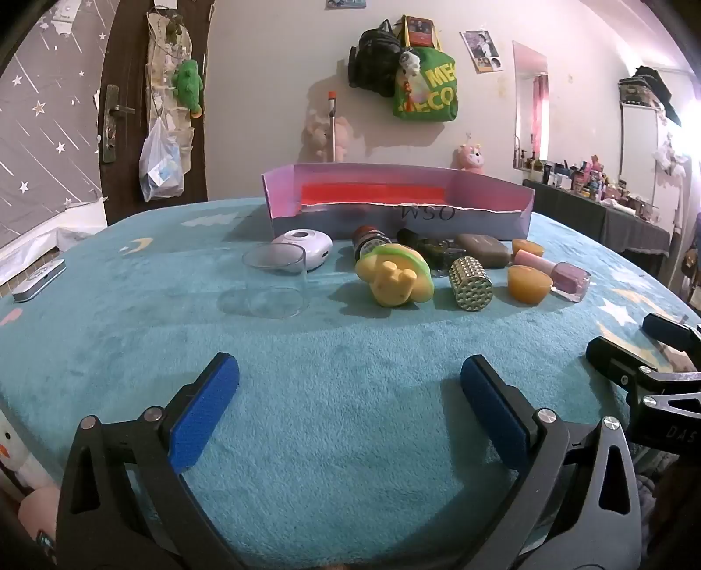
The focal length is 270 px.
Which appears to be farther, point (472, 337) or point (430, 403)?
point (472, 337)

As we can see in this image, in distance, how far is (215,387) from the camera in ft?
0.274

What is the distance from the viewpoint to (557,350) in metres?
0.113

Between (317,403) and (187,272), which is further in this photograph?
(187,272)

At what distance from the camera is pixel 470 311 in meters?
0.153

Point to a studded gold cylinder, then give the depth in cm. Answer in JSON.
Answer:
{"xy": [471, 284], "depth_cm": 14.6}

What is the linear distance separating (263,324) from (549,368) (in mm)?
152

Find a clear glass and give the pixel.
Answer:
[274, 281]

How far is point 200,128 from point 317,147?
0.599m

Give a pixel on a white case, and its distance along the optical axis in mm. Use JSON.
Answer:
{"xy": [307, 248], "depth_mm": 192}

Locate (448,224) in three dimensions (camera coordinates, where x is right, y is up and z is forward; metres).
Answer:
(0.102, 0.058, 0.257)

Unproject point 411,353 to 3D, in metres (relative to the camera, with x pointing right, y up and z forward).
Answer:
(0.030, -0.034, 0.122)

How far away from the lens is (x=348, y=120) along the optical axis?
1.109 m

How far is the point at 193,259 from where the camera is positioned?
22.0cm

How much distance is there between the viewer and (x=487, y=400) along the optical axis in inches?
3.13

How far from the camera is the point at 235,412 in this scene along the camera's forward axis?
3.47 inches

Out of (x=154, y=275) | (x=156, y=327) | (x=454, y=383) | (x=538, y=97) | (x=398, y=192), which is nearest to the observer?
(x=454, y=383)

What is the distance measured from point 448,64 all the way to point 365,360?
1.335 metres

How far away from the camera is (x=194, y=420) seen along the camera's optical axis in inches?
2.65

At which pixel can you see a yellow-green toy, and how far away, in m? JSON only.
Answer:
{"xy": [394, 281], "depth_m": 0.138}

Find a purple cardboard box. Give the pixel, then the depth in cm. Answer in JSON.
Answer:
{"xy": [394, 219], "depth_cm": 24.8}

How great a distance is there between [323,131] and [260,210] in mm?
899
